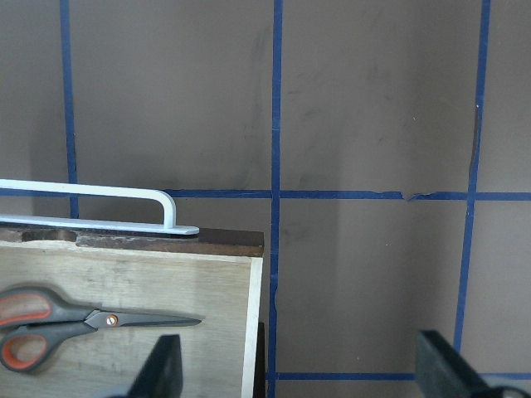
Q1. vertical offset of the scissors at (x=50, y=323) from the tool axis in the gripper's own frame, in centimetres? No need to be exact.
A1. down by 7 centimetres

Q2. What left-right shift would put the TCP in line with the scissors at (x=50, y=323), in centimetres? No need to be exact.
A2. left by 21 centimetres

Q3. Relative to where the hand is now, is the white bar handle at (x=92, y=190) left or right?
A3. left

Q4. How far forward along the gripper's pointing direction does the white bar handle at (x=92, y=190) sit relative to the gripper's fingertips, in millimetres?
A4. around 155 millimetres

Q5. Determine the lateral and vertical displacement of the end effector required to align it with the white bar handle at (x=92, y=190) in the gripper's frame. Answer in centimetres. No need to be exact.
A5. left by 15 centimetres and up by 5 centimetres

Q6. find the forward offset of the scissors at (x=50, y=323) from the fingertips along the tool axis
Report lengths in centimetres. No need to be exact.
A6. around 19 centimetres

